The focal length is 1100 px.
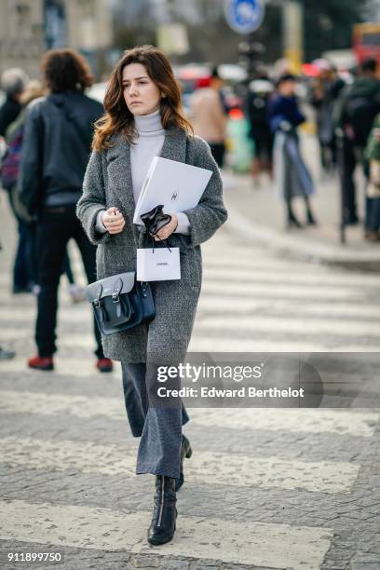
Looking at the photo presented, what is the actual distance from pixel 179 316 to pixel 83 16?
5844 cm

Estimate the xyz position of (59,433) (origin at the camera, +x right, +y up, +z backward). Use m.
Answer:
(-0.67, -0.76, -5.66)

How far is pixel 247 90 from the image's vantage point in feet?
69.3

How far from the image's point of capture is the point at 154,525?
4.15 metres

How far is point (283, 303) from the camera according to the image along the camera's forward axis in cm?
926

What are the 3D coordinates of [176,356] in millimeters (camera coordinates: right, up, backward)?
(-52, -272, -4215)

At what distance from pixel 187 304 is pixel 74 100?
9.38 feet

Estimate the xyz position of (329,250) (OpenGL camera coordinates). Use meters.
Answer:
(1.50, 0.38, -11.88)

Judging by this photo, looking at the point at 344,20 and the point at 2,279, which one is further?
the point at 344,20

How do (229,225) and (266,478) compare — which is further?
(229,225)

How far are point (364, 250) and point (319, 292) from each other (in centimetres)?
210

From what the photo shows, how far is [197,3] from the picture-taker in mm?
77062

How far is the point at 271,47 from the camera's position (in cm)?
7225

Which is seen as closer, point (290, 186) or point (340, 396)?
point (340, 396)

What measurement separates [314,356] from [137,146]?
1.63m

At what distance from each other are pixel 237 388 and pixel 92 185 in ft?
3.29

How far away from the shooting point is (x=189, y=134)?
4363 millimetres

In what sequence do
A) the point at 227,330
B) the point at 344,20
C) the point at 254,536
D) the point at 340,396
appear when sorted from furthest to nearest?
the point at 344,20 > the point at 227,330 > the point at 340,396 > the point at 254,536

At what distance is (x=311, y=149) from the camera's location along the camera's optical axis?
29.6 meters

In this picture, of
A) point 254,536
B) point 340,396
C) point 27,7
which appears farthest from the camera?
point 27,7

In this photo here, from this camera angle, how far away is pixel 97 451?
535 cm

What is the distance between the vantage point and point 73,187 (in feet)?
22.2

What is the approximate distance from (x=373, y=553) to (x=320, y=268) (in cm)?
750
